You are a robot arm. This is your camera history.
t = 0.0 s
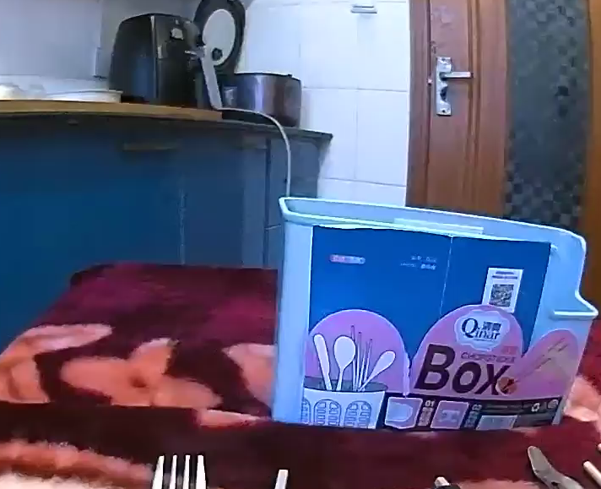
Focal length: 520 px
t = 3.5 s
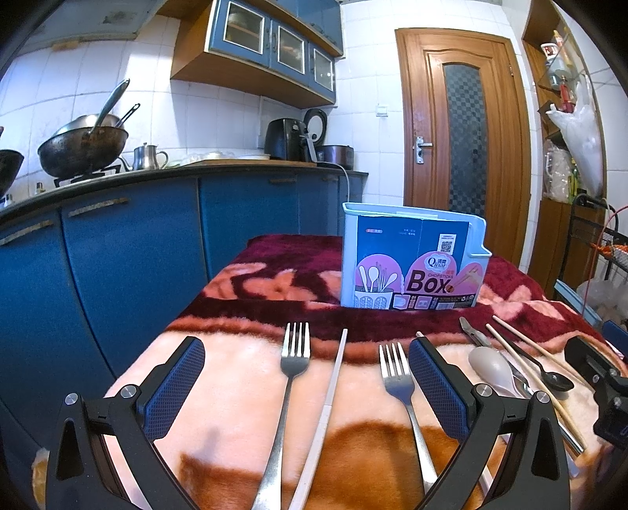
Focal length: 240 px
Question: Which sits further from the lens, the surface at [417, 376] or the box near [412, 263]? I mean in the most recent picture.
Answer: the box near [412, 263]

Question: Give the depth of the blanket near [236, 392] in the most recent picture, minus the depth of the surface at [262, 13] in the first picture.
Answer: -1.52m

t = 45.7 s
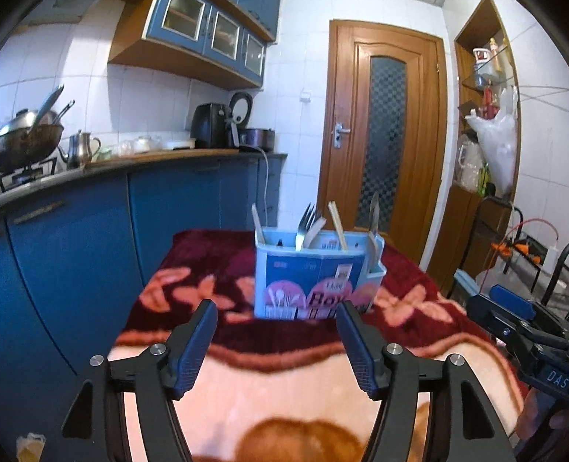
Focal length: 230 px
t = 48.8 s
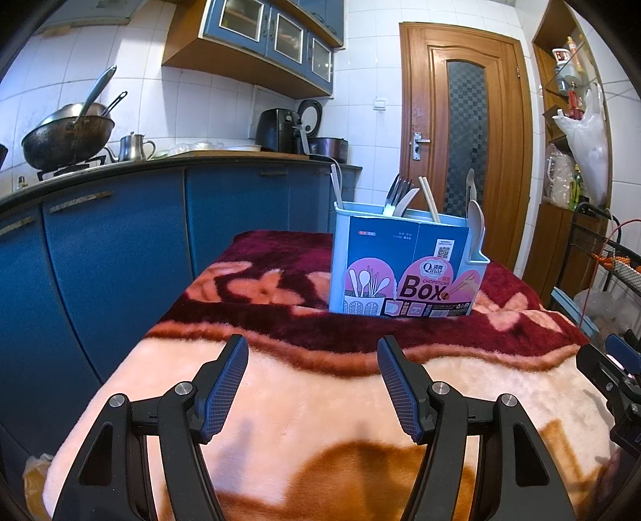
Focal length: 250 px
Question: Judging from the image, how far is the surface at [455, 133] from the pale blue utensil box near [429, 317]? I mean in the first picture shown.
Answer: 1.37m

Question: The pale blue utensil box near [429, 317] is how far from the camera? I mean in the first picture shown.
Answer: 0.25m

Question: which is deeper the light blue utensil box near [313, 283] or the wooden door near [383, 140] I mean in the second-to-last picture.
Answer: the wooden door

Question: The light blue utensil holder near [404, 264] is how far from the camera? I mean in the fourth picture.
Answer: 0.23m

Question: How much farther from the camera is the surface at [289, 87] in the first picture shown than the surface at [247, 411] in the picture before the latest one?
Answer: 1.35m

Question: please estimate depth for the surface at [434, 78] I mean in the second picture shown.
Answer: 1.02m

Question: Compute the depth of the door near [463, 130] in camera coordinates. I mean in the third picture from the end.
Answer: 1.08m

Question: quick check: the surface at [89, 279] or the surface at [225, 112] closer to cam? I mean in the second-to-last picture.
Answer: the surface at [89, 279]

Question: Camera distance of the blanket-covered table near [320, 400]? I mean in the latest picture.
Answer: 0.16m

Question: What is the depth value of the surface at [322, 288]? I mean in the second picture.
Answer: 0.33m

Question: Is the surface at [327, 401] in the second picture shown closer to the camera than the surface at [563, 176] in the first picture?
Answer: yep

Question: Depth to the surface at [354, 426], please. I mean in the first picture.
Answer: 0.26m

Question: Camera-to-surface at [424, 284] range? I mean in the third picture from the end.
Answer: 0.25m

